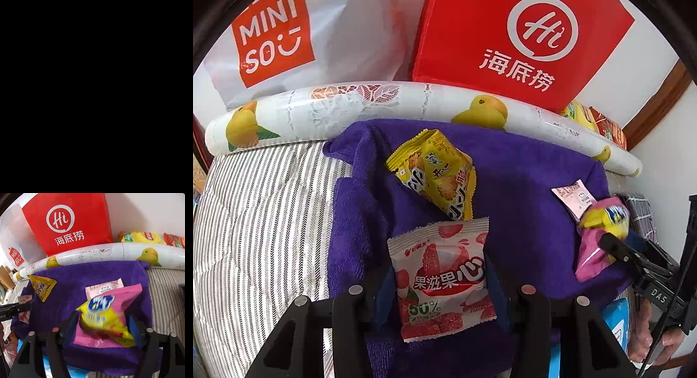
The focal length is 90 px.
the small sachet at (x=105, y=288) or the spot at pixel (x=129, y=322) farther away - The small sachet at (x=105, y=288)
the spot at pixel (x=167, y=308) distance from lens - 5 in
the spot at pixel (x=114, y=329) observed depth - 3 in
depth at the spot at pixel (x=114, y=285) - 7 in
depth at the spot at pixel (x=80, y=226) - 7 in
